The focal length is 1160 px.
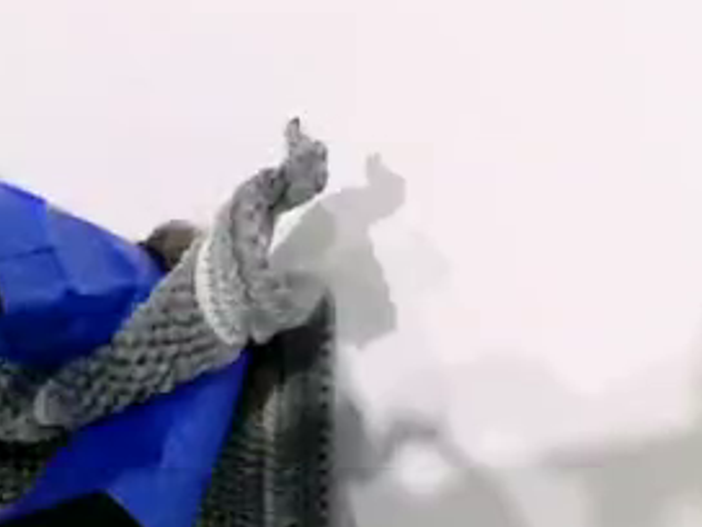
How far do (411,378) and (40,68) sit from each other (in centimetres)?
6.4

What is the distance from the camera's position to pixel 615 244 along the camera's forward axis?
126mm

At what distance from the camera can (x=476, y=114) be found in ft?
0.423

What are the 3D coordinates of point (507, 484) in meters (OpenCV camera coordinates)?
(0.019, 0.026, 0.141)

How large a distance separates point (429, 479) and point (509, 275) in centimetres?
2.9

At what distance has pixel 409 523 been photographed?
0.148 m

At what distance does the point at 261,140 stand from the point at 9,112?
40 millimetres

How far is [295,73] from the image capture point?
0.137 meters

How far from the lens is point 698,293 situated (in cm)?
12.4

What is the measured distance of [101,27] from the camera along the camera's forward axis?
0.148 metres

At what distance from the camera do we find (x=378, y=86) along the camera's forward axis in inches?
5.24

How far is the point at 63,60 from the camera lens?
0.499ft

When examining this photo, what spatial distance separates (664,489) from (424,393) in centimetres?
2.9

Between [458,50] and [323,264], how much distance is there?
0.105 feet

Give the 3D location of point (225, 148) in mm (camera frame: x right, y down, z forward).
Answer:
(-16, -14, 145)

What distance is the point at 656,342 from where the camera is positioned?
0.417ft

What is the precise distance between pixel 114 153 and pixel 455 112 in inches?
1.90

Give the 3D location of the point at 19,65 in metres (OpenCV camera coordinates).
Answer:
(-0.045, -0.027, 0.155)
